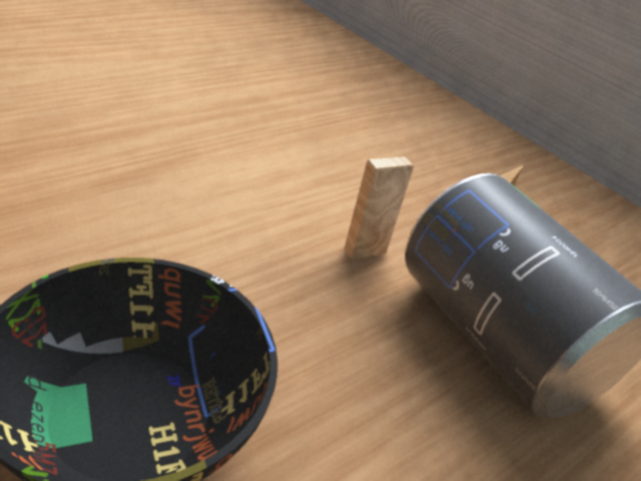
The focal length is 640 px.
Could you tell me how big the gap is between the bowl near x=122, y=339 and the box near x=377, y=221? 106 millimeters
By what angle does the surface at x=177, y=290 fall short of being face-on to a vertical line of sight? 68 deg
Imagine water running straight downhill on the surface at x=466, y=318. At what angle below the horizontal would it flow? 78 deg
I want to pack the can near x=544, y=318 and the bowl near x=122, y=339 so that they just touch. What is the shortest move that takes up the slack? 101 millimeters
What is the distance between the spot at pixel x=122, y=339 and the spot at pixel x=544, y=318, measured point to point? 186 millimeters
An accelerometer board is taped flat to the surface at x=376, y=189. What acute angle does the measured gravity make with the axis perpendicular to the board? 90 deg
